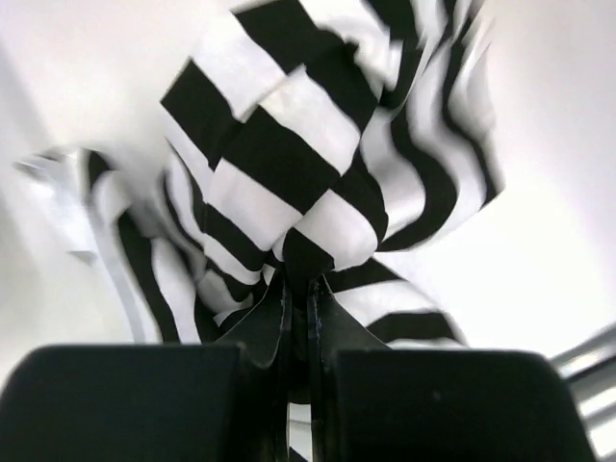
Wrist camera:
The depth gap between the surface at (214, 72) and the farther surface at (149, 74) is 155mm.
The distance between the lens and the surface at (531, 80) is 267mm.
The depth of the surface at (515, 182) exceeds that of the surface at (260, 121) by 153mm.
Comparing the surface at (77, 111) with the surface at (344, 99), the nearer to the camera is the surface at (344, 99).
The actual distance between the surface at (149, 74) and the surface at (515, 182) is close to 271mm.
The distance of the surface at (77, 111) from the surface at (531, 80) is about 326mm.
